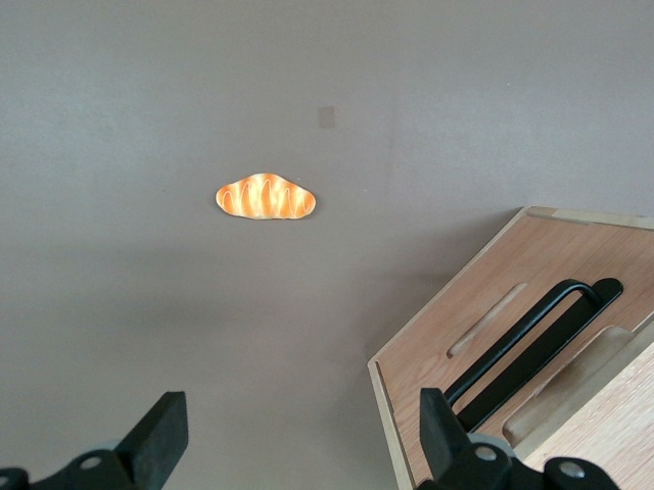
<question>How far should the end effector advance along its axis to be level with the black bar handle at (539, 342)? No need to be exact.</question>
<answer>18 cm.</answer>
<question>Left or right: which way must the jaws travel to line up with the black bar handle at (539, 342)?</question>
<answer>Right, that's it.</answer>
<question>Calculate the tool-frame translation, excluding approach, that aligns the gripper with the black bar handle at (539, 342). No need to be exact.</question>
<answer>Shift 20 cm right and 6 cm down.</answer>
